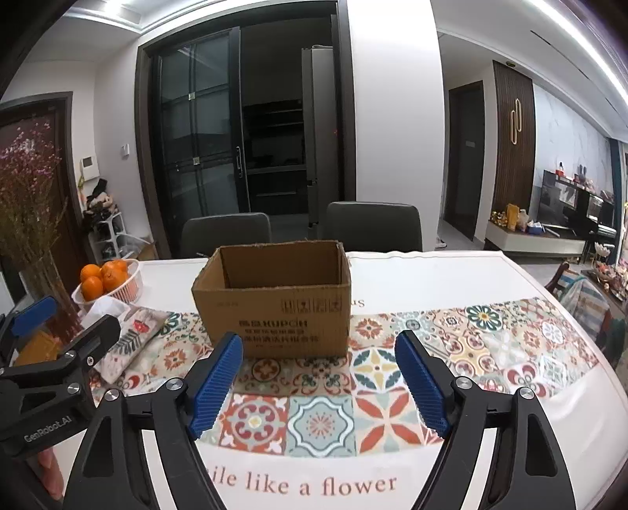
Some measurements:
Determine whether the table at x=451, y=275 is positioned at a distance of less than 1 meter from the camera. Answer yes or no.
yes
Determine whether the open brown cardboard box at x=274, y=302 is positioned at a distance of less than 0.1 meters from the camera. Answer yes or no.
no
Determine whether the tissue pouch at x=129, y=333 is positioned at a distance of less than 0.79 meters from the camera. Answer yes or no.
yes
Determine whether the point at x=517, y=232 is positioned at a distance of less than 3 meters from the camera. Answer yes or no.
yes
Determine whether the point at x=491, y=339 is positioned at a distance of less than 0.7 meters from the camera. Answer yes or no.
yes
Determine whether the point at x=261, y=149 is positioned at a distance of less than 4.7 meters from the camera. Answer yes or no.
yes
